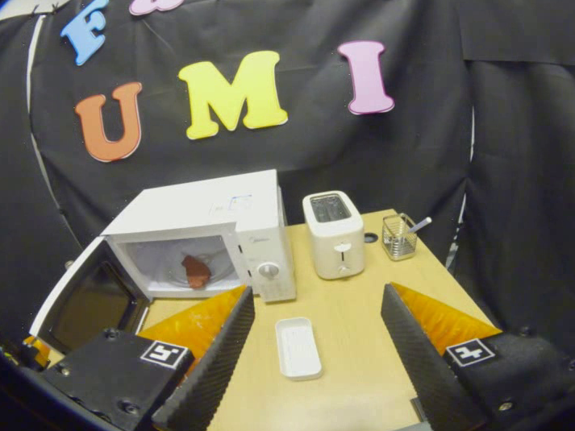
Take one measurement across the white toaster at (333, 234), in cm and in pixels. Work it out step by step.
Physical size ≈ 11.8 cm
Edges: (311, 238), (362, 229)
Apparent size = √((362 - 311)² + (238 - 229)²) = 52 px
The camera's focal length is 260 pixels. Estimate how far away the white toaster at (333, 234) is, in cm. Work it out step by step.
Distance = focal length · physical size / apparent size = 260 · 11.8 / 52 = 59.0 cm
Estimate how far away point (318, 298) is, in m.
0.554
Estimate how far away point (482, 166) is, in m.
0.892
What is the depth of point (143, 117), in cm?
76.5
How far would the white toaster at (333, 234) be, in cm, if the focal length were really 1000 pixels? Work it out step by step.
Distance = focal length · physical size / apparent size = 1000 · 11.8 / 52 = 226.9 cm
